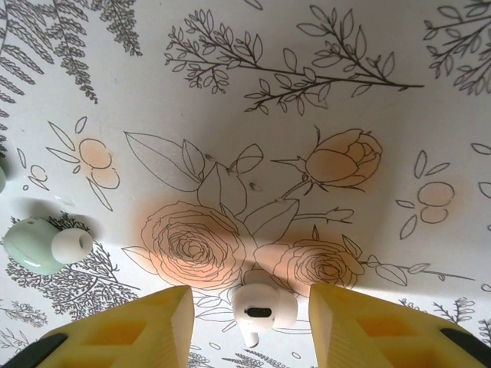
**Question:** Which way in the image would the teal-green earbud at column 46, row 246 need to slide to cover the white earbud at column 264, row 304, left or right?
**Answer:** Right.

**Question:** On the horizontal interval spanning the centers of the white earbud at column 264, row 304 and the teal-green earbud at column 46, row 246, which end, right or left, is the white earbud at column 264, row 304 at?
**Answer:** Right.

